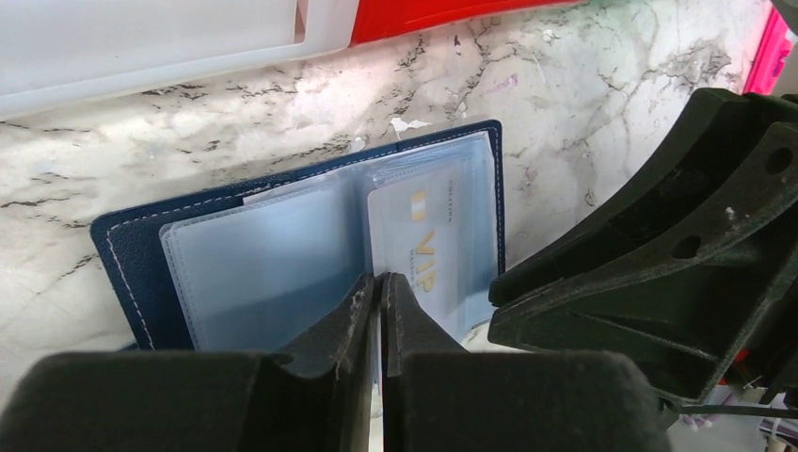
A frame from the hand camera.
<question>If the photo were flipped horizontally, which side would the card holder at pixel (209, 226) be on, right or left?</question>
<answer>Right.</answer>
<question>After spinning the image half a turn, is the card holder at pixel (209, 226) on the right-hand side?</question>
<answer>Yes.</answer>
